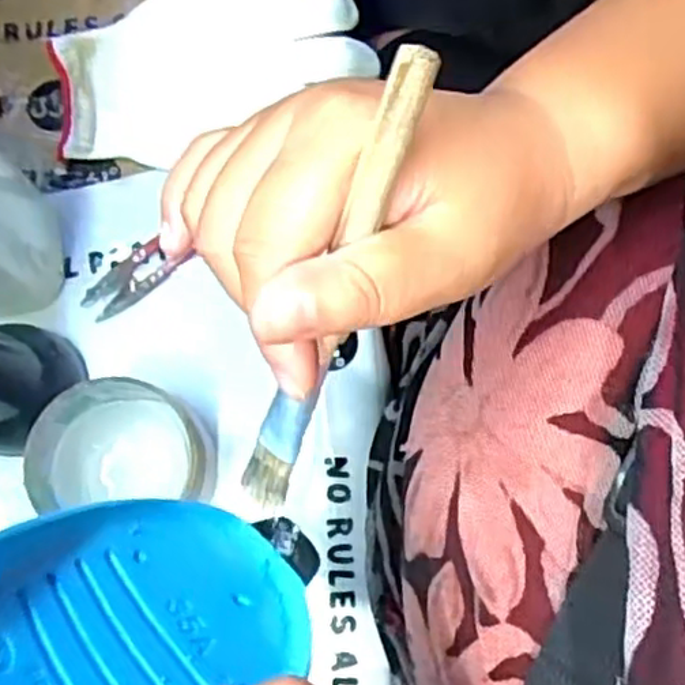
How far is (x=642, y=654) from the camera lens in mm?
200

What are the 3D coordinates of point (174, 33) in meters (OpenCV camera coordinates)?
(-0.102, -0.189, 0.513)

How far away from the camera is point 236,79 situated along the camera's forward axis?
518 mm

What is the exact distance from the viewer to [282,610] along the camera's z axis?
274mm

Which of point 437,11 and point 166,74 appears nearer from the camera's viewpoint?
point 166,74

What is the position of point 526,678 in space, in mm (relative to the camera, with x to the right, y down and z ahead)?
(63, 114, 282)

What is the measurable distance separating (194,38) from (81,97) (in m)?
0.077

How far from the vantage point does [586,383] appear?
0.285 meters

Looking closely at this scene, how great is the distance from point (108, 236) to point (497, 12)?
0.378 metres

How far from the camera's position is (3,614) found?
0.206 m

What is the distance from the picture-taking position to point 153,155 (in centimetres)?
49.8

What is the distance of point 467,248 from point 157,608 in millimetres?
136

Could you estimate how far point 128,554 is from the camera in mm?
251

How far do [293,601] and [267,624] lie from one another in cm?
1.5

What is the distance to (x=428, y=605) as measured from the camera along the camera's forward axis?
32.3 cm

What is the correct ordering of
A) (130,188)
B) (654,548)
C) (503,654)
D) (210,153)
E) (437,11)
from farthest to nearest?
(437,11), (130,188), (503,654), (210,153), (654,548)

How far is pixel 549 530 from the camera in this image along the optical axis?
0.911 ft

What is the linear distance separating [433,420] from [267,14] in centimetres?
30.7

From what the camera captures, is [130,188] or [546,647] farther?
[130,188]

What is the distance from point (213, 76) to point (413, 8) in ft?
0.722

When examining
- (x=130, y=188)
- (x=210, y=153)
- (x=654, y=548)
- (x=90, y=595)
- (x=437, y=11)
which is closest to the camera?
(x=654, y=548)

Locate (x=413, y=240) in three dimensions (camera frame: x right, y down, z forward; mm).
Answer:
(19, -27, 215)

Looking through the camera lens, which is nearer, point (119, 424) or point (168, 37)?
point (119, 424)
